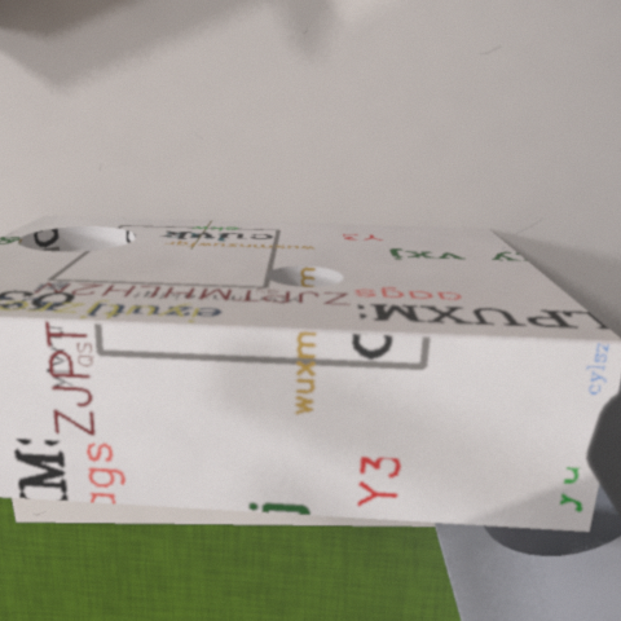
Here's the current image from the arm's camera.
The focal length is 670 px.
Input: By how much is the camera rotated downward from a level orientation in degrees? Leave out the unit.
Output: 71
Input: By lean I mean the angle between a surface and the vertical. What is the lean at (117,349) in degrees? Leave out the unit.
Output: 90
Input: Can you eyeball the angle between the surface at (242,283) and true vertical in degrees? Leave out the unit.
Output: 0
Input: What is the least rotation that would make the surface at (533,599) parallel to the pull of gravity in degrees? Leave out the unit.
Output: 0
